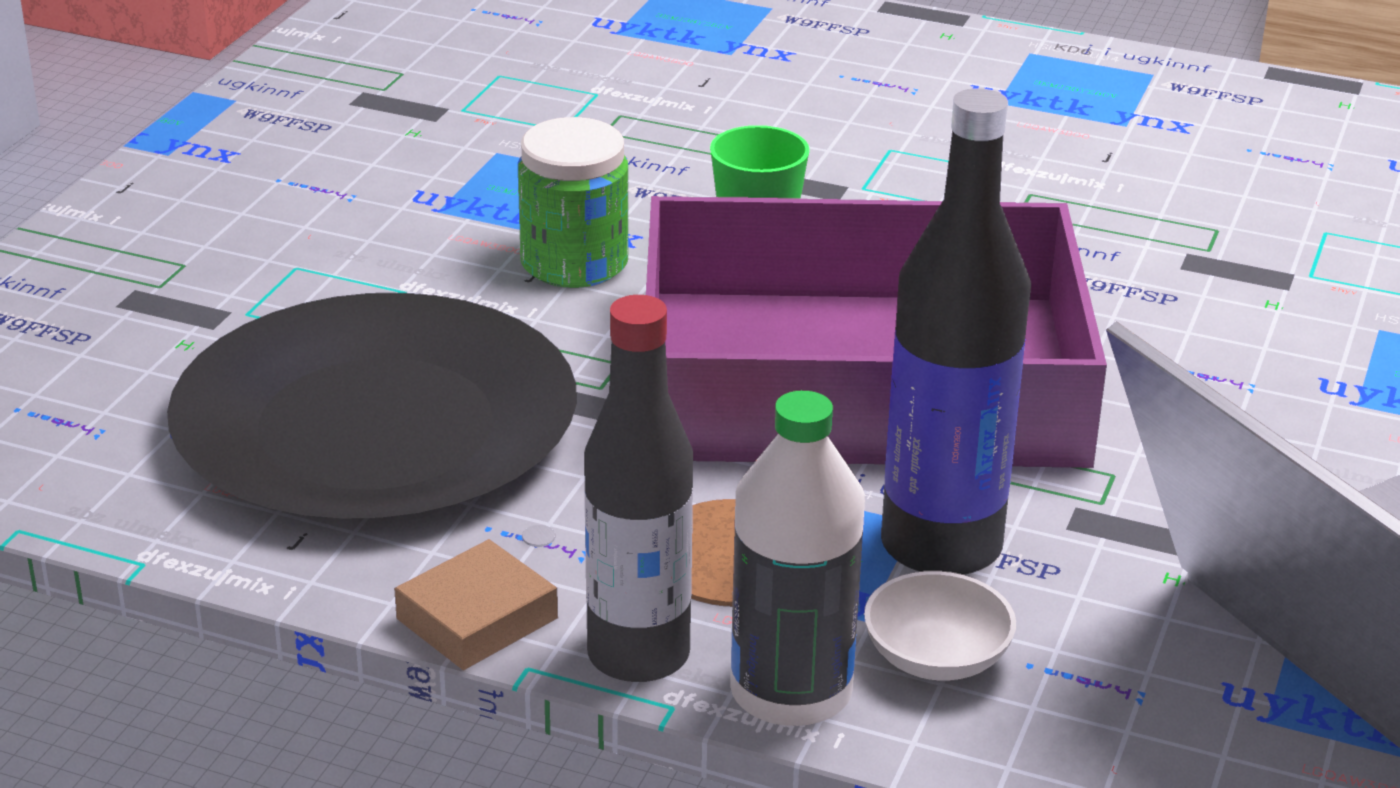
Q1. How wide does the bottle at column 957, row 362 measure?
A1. I'd put it at 8 centimetres.

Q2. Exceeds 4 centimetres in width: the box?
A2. Yes

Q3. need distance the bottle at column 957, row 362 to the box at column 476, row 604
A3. Roughly 31 centimetres in a straight line.

